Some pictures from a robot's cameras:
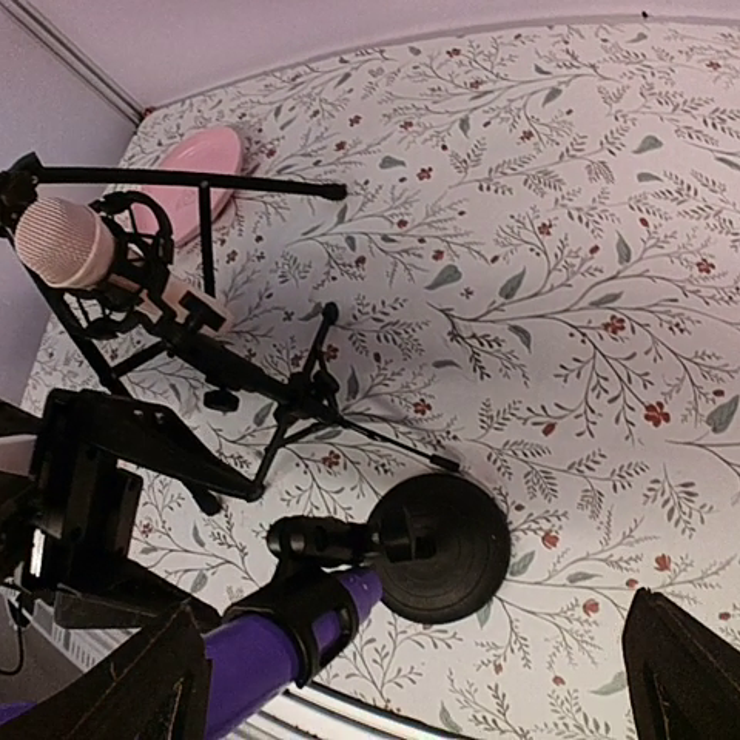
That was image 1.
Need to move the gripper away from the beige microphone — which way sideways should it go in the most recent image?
right
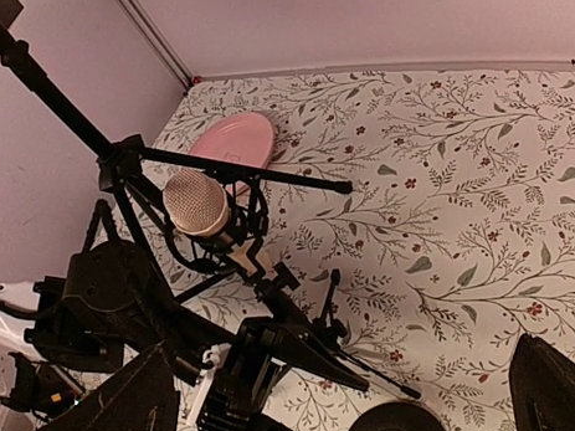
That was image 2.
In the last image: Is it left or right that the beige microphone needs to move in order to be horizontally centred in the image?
right
